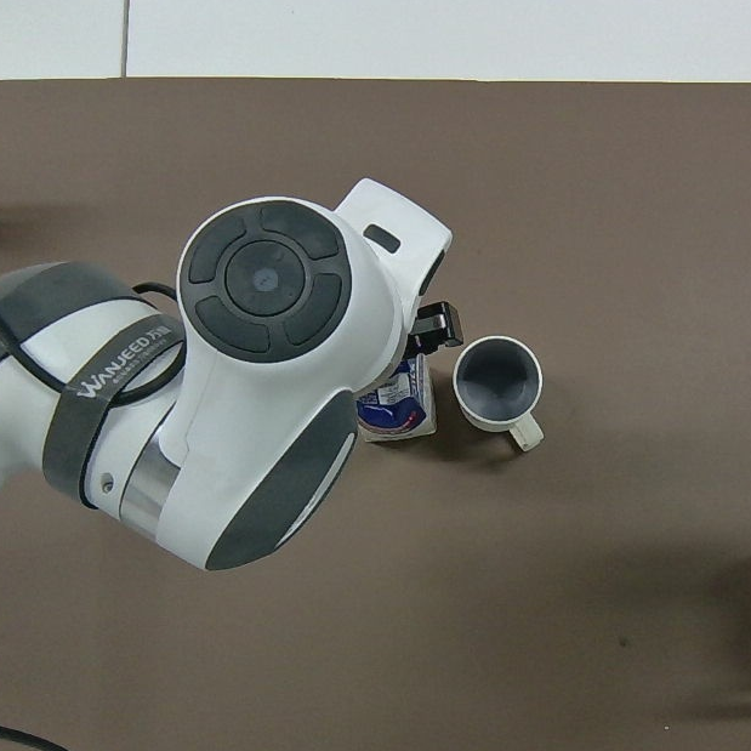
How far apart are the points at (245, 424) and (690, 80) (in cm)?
74.2
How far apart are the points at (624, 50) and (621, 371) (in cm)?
35.8
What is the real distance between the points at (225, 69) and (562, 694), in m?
0.748
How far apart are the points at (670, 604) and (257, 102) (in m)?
0.683
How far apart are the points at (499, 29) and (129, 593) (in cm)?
71.5
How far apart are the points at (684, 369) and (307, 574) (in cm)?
44.2
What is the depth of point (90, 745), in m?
0.810
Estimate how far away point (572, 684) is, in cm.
83.1
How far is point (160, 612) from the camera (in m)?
0.840
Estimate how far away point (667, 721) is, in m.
0.821
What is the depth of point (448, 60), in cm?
90.8
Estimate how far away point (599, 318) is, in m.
0.872
